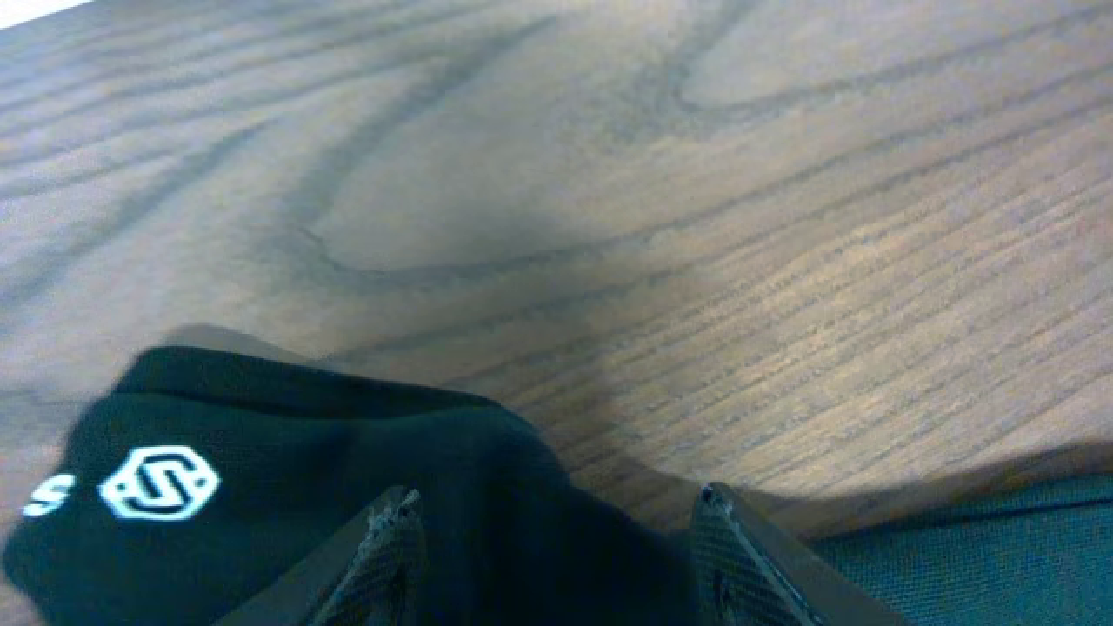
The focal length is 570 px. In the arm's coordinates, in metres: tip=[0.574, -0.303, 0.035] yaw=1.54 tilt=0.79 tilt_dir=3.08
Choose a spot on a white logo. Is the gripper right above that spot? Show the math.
White logo: at (160, 487)
Going straight down, the gripper lands at: (551, 512)
Offset right in the image ≈ -0.085 m
Offset up in the image ≈ 0.003 m
Image right, in the arm's axes = (cos(yaw), sin(yaw)) = (cos(1.54), sin(1.54)) = (0.031, 1.000)
Image up, in the arm's axes = (-sin(yaw), cos(yaw)) = (-1.000, 0.031)
Move = offset right * image right + offset up * image up = -0.085 * (0.031, 1.000) + 0.003 * (-1.000, 0.031) = (-0.006, -0.085) m
Target = tip + move = (0.574, -0.303) + (-0.006, -0.085) = (0.568, -0.388) m
Distance to move = sqrt((-0.006)^2 + (-0.085)^2) = 0.085 m
Lined up (within 0.02 m)? 0.085 >= 0.02, so no
